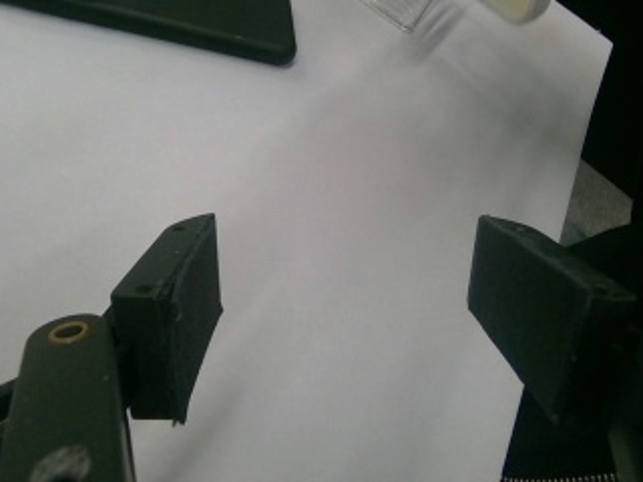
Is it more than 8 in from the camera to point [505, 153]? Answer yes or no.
yes
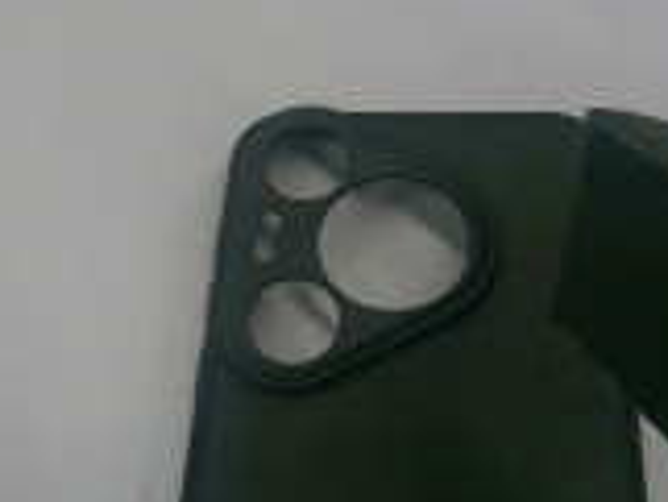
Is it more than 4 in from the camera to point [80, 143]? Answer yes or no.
yes
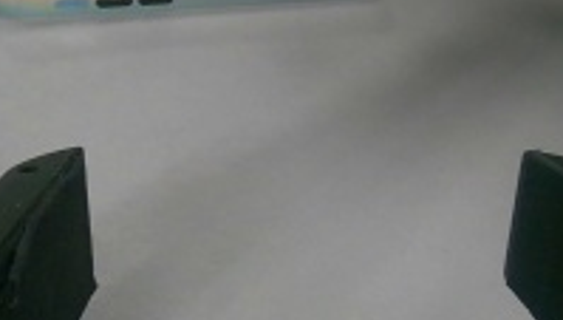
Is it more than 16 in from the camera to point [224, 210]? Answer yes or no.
no
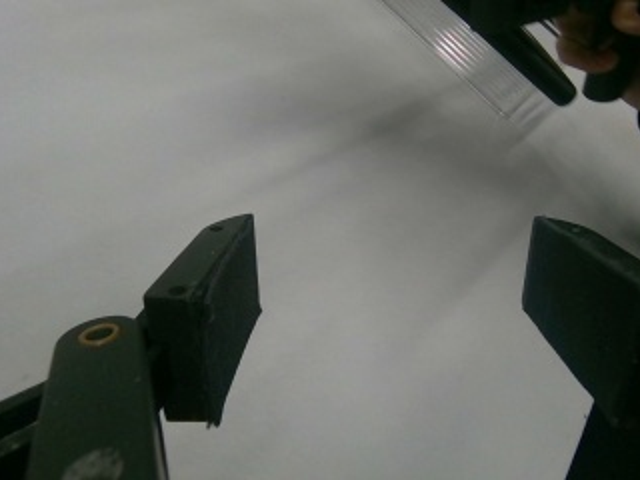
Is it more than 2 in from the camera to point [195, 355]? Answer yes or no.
yes
